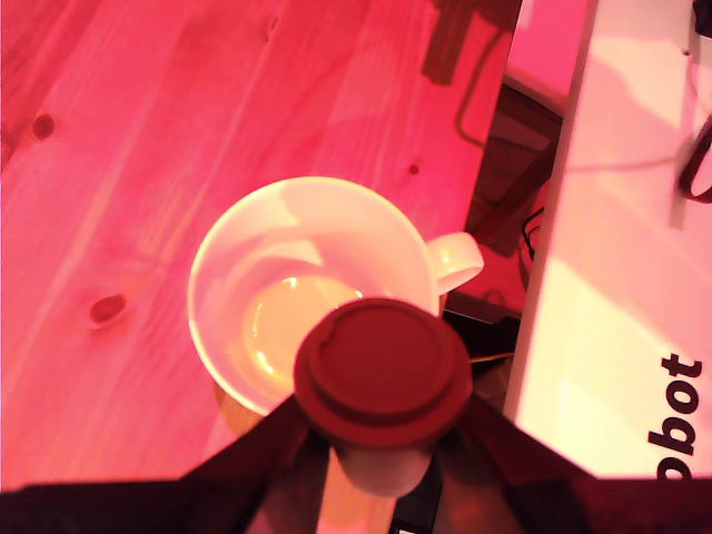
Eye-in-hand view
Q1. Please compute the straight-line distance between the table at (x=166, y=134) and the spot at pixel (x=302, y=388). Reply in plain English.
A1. The estimated distance from the spot at pixel (x=302, y=388) to the table at (x=166, y=134) is 221 mm.

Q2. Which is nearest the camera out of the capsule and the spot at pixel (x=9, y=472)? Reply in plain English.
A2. Between the capsule and the spot at pixel (x=9, y=472), the one that comes first in depth is the capsule.

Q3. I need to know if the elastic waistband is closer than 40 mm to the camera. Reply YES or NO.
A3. I can't see the elastic waistband here.

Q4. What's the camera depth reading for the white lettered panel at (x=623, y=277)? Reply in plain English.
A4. The camera is separated from the white lettered panel at (x=623, y=277) by 259 mm.

